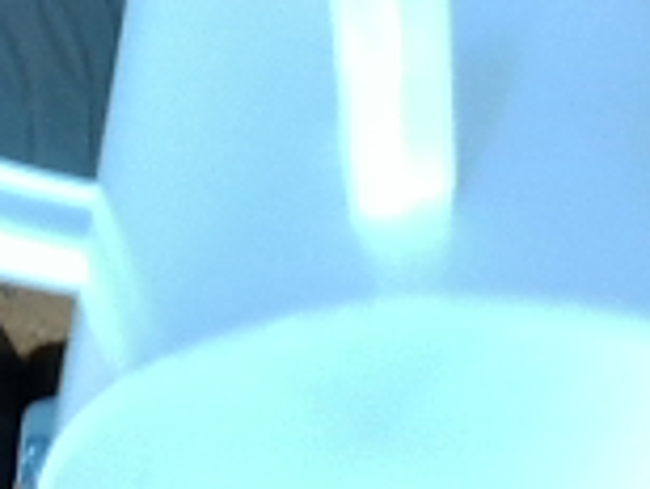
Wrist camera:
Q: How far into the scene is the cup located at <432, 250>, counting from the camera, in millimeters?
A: 96mm.
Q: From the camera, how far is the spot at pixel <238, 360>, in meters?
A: 0.098m.
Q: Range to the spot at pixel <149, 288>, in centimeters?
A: 10.6cm.
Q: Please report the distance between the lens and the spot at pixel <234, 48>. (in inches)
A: 4.6in.
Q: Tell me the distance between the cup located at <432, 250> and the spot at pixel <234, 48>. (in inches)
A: 1.3in.
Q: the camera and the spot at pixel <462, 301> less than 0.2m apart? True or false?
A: True.
